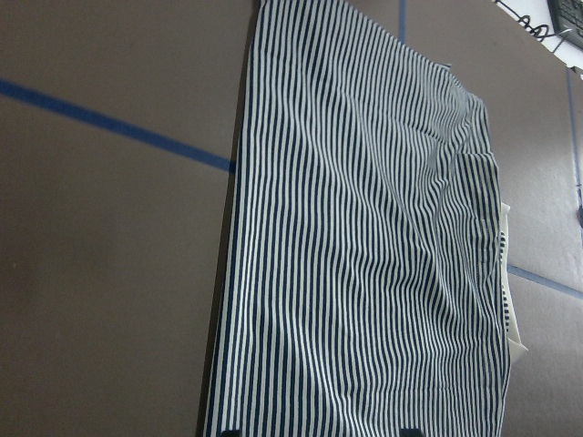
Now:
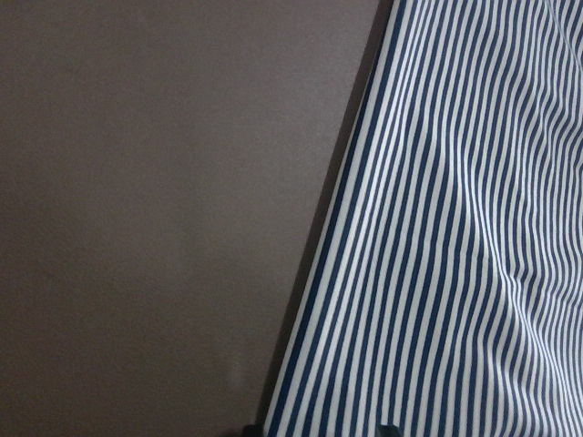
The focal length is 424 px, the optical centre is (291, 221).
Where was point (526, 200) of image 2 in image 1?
[349, 333]
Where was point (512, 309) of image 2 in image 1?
[343, 420]
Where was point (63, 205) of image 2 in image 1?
out of view
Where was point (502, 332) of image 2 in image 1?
out of view
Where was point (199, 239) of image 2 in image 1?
out of view
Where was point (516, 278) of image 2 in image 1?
[346, 395]
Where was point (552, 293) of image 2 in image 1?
[375, 392]
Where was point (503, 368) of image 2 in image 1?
out of view
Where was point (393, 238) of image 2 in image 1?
[254, 404]
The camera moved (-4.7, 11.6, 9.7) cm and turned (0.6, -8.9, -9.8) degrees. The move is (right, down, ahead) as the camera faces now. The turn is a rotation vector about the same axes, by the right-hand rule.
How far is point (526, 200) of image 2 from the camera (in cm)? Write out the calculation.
Same point in image 1: (349, 333)
Lens distortion: small
Without the rotation = (349, 333) rotated by (-0.6, 8.9, 9.8) degrees = (397, 356)
Parallax in y = 356 - 200 = 156 px
Pixels from centre = 356 - 221 = 135 px
Depth = (focal length × move down - pixels from centre × move ahead) / parallax = (424 × 11.6 - 135 × 9.7) / 156 = (4918.4 - 1309.5) / 156 = 3608.9 / 156 = 23.1 cm
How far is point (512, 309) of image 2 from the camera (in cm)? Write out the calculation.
Same point in image 1: (343, 420)
Lens distortion: small
Without the rotation = (343, 420) rotated by (-0.6, 8.9, 9.8) degrees = (375, 442)
Parallax in x = 375 - 512 = -137 px
Pixels from centre = 375 - 291 = 84 px
Depth = (focal length × move right - pixels from centre × move ahead) / parallax = (424 × (-4.7) - 84 × 9.7) / (-137) = (-1992.8 - 814.8) / (-137) = -2807.6 / (-137) = 20.5 cm
